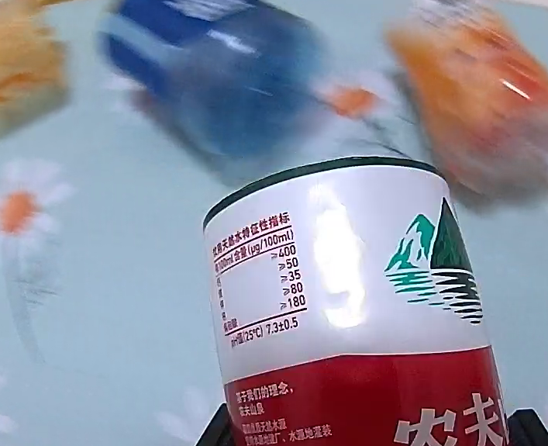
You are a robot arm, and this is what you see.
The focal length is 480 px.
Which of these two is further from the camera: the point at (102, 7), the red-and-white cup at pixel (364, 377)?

the point at (102, 7)

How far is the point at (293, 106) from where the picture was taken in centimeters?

21.0 cm

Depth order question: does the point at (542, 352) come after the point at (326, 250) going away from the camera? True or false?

true

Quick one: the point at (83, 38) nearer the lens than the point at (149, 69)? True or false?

false

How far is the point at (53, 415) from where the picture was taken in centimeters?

17.2 cm

